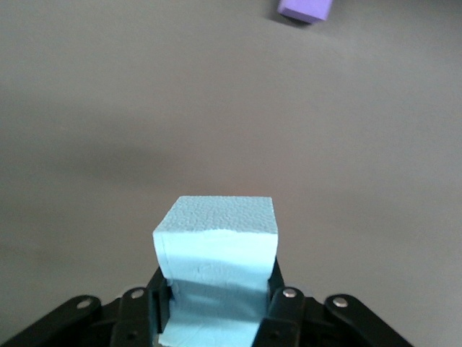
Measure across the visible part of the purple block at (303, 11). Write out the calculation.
True size ≈ 7.5 cm
Endpoints: (279, 11), (328, 11)
Apparent size = 328 − 279 = 49 px
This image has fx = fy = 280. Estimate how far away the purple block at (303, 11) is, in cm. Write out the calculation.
Depth = focal length × true size ÷ apparent size = 280 × 7.5 ÷ 49 = 42.9 cm
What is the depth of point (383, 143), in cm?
53.3
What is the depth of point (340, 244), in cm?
61.9
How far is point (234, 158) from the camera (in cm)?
53.8
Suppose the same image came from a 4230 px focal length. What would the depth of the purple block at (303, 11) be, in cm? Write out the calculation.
Depth = focal length × true size ÷ apparent size = 4230 × 7.5 ÷ 49 = 647.4 cm
